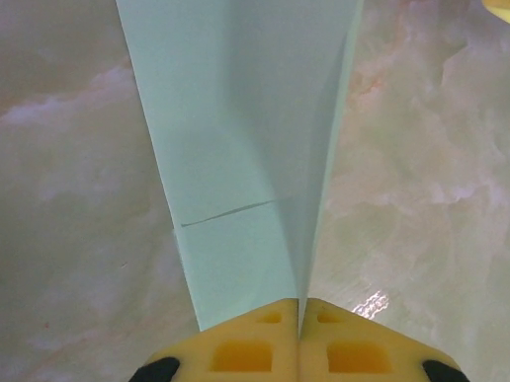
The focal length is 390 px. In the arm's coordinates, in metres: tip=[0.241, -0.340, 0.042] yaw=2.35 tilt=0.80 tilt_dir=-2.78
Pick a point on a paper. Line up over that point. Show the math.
Paper: pixel (240, 25)
Going straight down, the gripper lands at: (265, 285)
Error right in the picture ≈ -0.013 m
Error up in the picture ≈ 0.084 m
Picture right, in the arm's axes = (cos(yaw), sin(yaw)) = (cos(2.35), sin(2.35)) = (-0.703, 0.711)
Picture up, in the arm's axes = (-sin(yaw), cos(yaw)) = (-0.711, -0.703)
Move = error right * picture right + error up * picture up = -0.013 * (-0.703, 0.711) + 0.084 * (-0.711, -0.703) = (-0.051, -0.068) m
Target = tip + move = (0.241, -0.340) + (-0.051, -0.068) = (0.190, -0.408) m
Length of the move = sqrt((-0.051)^2 + (-0.068)^2) = 0.085 m
Lined up already (within 0.02 m)? 0.085 >= 0.02, so no
